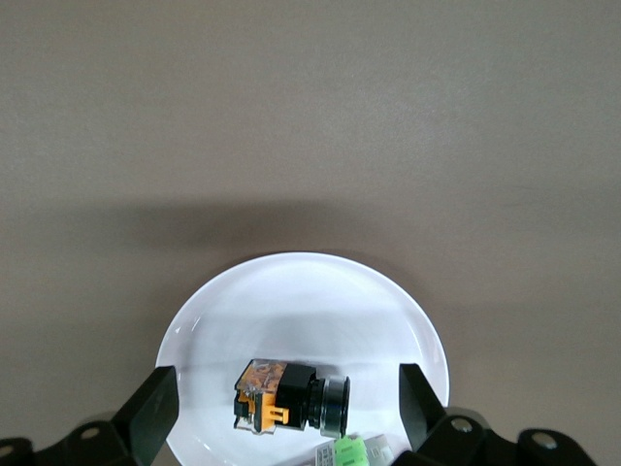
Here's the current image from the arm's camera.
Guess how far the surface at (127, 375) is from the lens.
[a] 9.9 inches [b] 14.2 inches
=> a
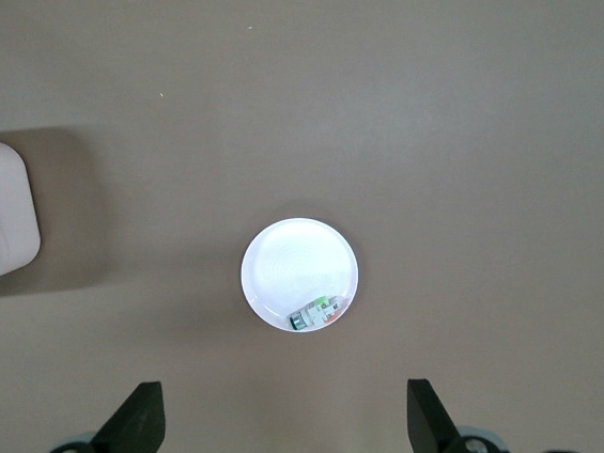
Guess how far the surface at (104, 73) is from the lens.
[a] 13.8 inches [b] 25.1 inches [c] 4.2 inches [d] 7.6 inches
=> b
